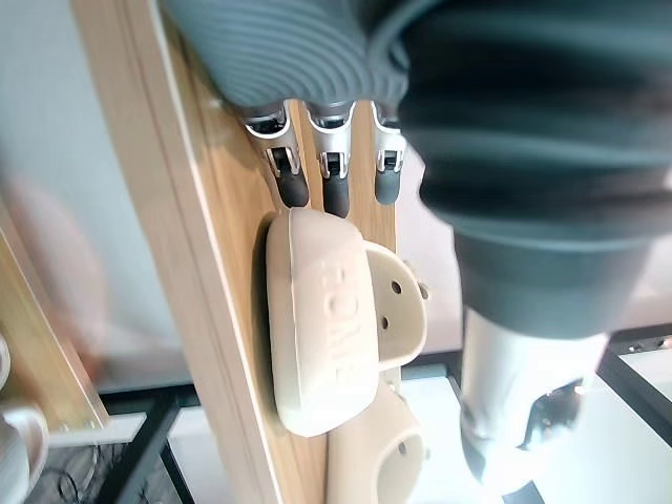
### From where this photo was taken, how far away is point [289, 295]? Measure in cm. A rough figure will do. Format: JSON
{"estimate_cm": 9}

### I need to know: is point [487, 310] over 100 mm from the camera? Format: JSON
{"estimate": false}

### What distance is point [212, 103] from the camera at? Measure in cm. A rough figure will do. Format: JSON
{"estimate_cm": 7}

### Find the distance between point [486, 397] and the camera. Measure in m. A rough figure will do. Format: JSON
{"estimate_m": 0.08}

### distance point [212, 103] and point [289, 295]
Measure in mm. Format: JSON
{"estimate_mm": 53}

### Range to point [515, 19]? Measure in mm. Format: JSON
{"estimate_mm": 36}

